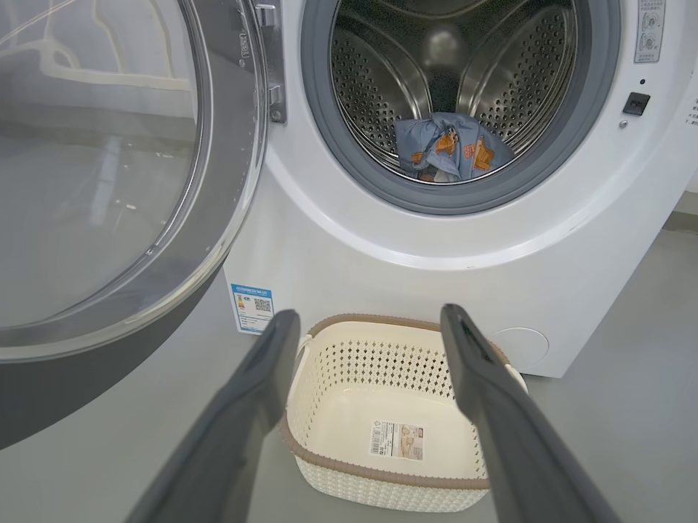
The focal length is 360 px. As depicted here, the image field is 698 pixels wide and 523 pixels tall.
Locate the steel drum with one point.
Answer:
(386, 86)

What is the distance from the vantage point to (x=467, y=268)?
0.47m

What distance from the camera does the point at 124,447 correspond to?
1.647 ft

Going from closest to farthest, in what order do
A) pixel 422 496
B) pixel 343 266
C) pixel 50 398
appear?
1. pixel 50 398
2. pixel 422 496
3. pixel 343 266

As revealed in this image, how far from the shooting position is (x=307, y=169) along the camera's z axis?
0.44 meters

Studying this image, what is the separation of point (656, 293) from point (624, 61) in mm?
736

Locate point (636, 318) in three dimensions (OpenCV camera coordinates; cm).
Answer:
(62.6, 12.6, 72.1)

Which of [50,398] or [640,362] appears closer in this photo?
[50,398]

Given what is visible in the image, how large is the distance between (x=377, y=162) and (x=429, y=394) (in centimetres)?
36.9

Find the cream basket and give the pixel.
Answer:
(392, 413)

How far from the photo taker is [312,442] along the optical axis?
505 millimetres

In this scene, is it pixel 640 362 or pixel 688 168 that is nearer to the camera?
pixel 688 168

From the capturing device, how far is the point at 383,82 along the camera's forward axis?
2.142ft

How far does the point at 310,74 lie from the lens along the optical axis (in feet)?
1.21

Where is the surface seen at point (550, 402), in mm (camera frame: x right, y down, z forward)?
(327, 230, 557)

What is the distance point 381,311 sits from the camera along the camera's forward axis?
54.9 centimetres

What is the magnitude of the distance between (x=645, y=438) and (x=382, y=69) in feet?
2.49

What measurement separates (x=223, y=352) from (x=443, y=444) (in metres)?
0.39

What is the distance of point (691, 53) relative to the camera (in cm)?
28.5
